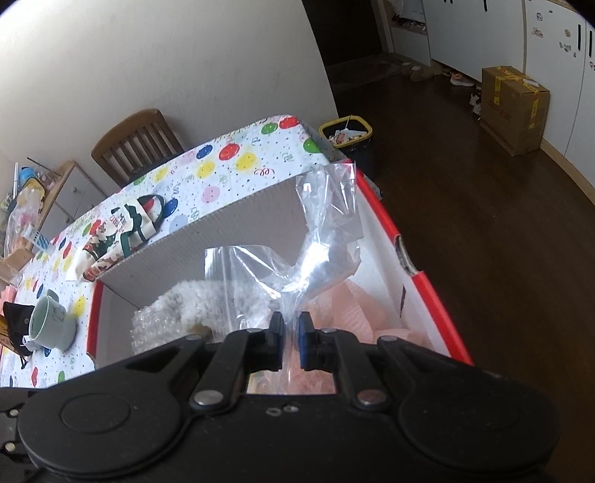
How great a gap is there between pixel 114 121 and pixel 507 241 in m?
1.84

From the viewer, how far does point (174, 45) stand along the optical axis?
819mm

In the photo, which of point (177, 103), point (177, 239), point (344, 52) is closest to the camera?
point (177, 239)

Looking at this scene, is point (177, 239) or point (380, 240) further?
point (177, 239)

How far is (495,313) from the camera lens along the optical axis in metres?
0.80

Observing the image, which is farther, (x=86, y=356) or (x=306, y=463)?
(x=86, y=356)

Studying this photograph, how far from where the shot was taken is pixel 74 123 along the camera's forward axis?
89.9 cm

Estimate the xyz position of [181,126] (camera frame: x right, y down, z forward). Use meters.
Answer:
(-0.513, -0.592, 1.119)

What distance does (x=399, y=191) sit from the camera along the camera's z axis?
4.105 feet

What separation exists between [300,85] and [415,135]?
2.608 feet

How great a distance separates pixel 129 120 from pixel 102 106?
177 mm

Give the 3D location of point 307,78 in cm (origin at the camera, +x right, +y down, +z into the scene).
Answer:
(7.2, -80.2, 108.8)

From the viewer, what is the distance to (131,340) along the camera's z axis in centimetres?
25.8

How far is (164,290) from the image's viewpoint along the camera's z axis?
0.924ft

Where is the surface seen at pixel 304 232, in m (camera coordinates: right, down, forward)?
(0.012, -0.020, 0.268)

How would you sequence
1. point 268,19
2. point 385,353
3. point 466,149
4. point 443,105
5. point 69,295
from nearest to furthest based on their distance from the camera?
1. point 385,353
2. point 69,295
3. point 268,19
4. point 466,149
5. point 443,105

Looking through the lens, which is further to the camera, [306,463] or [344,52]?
[344,52]

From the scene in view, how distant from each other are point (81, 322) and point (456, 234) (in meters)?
1.27

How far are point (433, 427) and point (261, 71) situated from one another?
1291mm

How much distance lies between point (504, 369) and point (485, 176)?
0.97m

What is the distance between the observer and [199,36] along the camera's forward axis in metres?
0.82

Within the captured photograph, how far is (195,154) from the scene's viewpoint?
1.771ft

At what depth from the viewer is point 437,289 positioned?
935 millimetres
